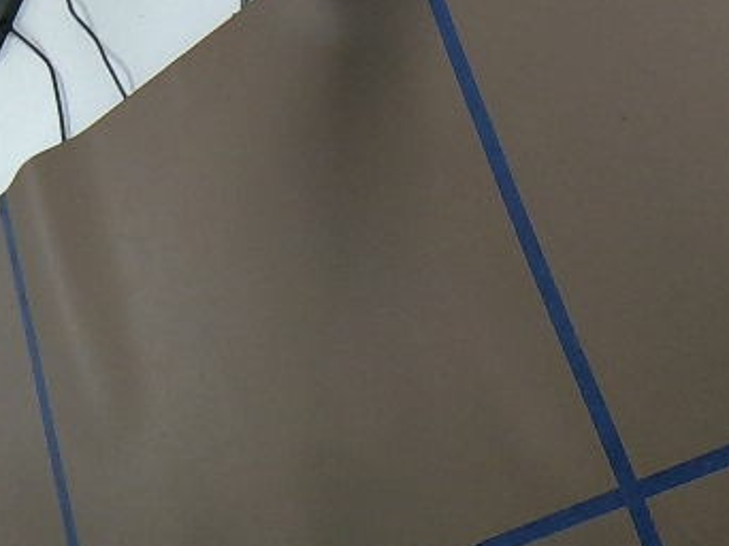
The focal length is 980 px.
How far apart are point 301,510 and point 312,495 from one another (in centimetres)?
1.2

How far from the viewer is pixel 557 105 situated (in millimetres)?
550

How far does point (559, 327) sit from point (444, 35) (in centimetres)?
19.5

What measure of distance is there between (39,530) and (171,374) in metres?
0.17

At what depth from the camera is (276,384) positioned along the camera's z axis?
62.6 cm

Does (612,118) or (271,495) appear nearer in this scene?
(612,118)

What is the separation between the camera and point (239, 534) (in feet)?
2.04

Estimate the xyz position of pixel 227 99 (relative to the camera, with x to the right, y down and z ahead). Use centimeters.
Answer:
(-9.3, -11.8, 69.0)

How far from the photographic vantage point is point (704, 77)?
50.6cm

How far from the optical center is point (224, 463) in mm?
638

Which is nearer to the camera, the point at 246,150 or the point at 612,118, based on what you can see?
the point at 612,118

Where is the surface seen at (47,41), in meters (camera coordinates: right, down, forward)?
(-0.302, -0.220, 0.981)

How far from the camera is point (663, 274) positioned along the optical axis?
50.0cm

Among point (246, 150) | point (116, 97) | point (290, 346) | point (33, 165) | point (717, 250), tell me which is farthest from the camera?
point (116, 97)

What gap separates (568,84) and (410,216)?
11.9 centimetres

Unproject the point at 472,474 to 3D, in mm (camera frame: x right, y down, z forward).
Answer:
(60, 112, 539)

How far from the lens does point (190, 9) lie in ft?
2.87

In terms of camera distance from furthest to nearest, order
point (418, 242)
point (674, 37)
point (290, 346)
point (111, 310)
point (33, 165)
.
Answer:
point (33, 165), point (111, 310), point (290, 346), point (418, 242), point (674, 37)

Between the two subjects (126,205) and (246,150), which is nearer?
(246,150)

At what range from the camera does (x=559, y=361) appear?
1.716ft

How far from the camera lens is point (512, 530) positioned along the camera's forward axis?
52.1 cm

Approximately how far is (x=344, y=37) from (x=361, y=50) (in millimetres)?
17

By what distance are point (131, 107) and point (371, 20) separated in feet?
0.69
